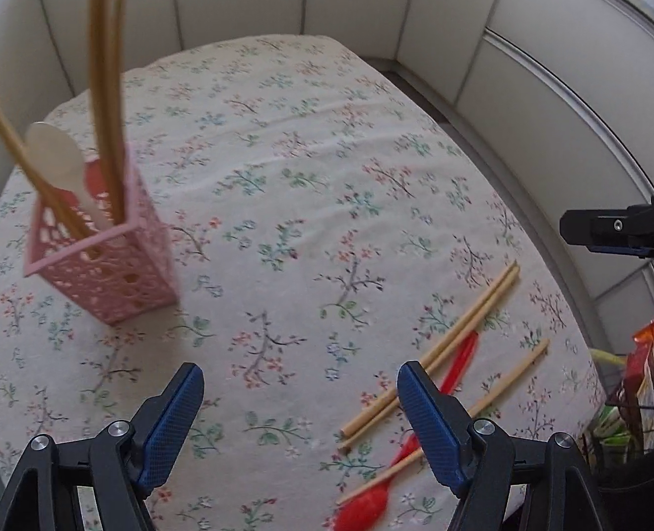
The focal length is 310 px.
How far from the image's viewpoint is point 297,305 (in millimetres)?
227

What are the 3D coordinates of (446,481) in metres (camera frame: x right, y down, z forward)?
(0.035, 0.058, 0.064)

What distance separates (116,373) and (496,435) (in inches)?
9.26

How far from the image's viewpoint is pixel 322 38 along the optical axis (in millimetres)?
498

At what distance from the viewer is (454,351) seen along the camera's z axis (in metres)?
0.226

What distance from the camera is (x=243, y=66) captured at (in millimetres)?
406

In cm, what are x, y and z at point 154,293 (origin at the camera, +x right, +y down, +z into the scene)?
(-12.0, 1.8, 18.9)

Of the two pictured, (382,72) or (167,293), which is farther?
(382,72)

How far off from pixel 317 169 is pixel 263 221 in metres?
0.084

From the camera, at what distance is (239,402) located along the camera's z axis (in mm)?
186

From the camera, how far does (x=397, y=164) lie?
0.318m

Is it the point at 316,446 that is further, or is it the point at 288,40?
the point at 288,40

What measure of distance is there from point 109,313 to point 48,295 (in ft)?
0.310

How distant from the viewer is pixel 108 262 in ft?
0.453

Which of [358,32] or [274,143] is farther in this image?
[358,32]

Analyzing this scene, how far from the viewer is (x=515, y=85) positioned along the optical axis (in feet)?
2.025

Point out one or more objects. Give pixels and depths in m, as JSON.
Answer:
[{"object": "white spoon", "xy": [56, 159], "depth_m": 0.123}, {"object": "pink perforated holder", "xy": [101, 259], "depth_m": 0.132}]

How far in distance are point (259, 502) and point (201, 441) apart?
5.8cm
